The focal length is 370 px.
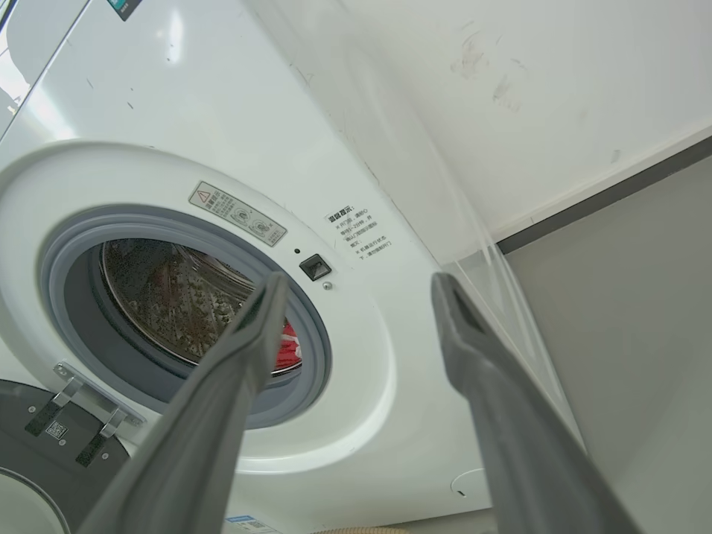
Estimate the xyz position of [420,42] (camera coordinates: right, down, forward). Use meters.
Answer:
(0.124, -0.437, 0.703)

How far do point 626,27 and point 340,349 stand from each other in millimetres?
771

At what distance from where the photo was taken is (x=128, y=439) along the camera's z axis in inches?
21.19

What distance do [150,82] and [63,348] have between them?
40.2cm

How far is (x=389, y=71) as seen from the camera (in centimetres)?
71.7

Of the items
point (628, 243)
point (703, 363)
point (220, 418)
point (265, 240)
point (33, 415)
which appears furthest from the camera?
point (628, 243)

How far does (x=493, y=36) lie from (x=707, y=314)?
598 mm

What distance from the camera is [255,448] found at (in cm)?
53.8

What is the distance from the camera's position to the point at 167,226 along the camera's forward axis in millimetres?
328

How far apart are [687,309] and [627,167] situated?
0.36 metres

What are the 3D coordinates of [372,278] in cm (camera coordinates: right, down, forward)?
(1.4, 1.0, 31.2)

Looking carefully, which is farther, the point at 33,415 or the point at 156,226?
the point at 33,415

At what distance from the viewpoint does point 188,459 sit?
6.1 centimetres

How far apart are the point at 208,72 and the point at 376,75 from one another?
0.34 meters

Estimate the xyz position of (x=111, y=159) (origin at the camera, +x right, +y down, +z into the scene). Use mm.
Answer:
(-202, -89, 295)

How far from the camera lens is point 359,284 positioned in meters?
0.34

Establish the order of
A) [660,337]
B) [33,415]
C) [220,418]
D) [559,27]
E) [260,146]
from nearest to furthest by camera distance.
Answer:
[220,418], [260,146], [33,415], [660,337], [559,27]

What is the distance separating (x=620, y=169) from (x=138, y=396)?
1.01 metres

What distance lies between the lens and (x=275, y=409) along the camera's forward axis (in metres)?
0.47

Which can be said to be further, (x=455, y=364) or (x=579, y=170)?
(x=579, y=170)

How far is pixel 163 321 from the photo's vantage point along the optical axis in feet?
2.26

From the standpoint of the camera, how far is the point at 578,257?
2.644 feet

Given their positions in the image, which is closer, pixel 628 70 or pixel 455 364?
pixel 455 364
